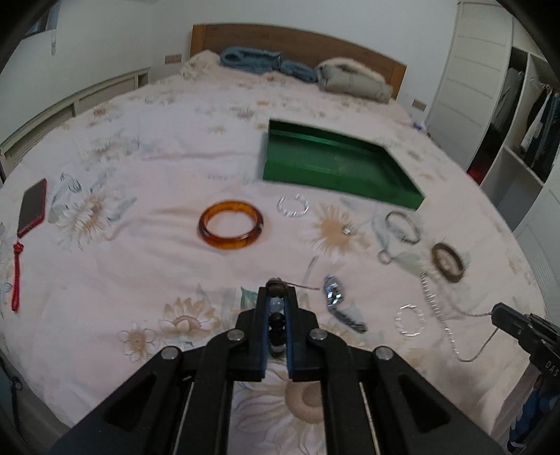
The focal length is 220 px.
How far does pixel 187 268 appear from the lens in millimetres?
203

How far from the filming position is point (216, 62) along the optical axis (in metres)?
1.087

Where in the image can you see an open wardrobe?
[525, 116]

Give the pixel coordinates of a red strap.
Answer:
(15,276)

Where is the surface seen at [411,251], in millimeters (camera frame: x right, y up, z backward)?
(196, -23, -272)

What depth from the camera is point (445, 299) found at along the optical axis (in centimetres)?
22.0

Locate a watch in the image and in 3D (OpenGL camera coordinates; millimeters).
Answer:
(334, 292), at (57, -57, -209)

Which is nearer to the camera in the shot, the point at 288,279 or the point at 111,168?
the point at 288,279

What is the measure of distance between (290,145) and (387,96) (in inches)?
50.78

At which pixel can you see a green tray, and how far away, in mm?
(335, 164), 402 mm

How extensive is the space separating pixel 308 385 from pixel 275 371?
0.029 m

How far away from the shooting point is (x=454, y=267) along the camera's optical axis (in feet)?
0.869

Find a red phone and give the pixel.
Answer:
(33, 207)

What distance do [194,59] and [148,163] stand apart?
54.79 inches

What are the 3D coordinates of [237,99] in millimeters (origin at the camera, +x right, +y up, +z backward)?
(-152, 513, -683)

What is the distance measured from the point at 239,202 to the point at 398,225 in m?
0.247

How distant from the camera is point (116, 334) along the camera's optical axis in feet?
0.466

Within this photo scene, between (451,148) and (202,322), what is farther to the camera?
(451,148)

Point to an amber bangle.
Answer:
(230, 229)

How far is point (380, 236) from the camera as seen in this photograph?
0.921ft

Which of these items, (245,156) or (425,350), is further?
(245,156)

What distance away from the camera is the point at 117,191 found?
264mm

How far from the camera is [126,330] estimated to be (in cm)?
14.8
